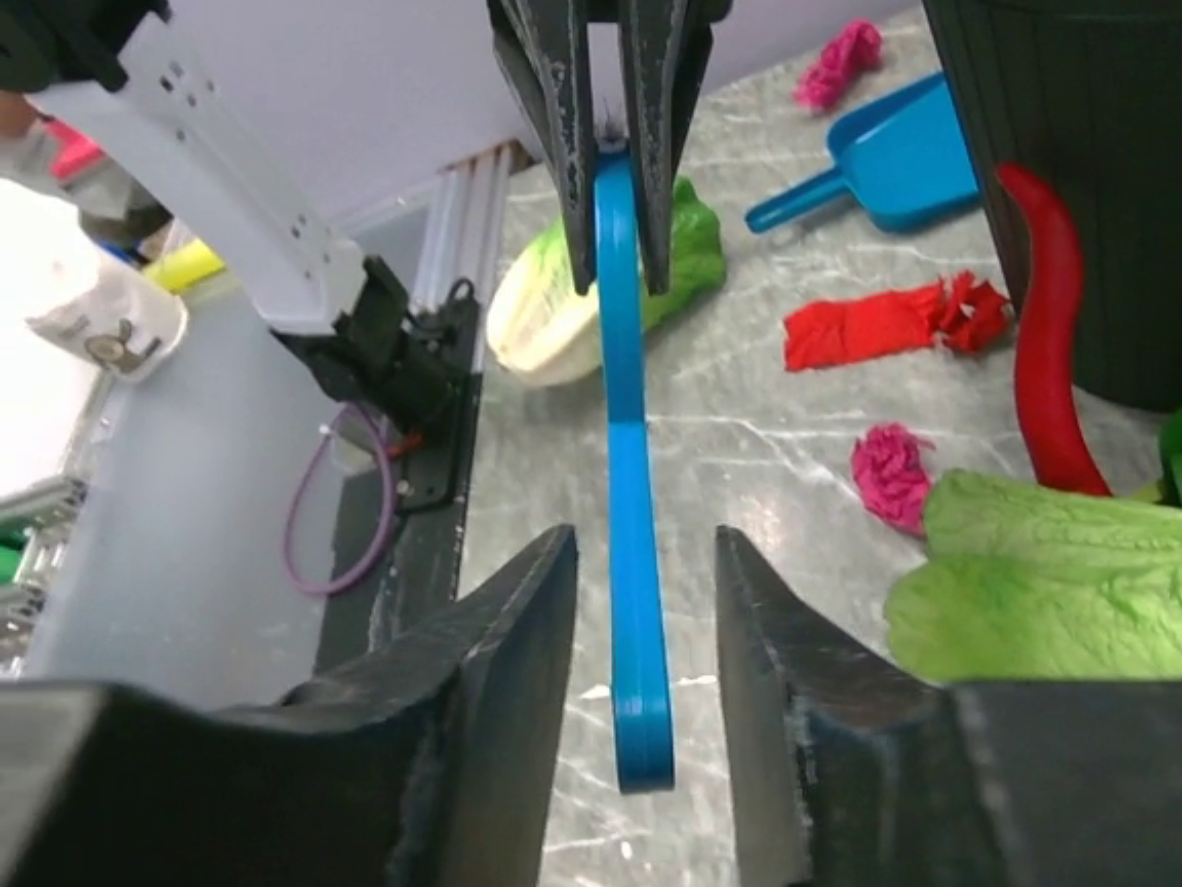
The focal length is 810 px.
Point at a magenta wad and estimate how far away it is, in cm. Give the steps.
Location: (891, 475)
Opposite edges: (891, 423), (891, 526)
Size in pixels = 526 - 423 = 103 px
Real size: about 5.9 cm
Distance = focal length * real size / size in pixels = 810 * 5.9 / 103 = 46.4 cm
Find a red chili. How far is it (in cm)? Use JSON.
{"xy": [1047, 331], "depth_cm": 30.1}
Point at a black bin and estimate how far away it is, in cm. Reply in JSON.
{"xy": [1131, 144], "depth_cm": 25.8}
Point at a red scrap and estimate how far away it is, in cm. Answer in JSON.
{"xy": [883, 331], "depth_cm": 50.6}
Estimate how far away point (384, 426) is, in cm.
66.4
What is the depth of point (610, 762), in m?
0.455
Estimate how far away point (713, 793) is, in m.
0.423
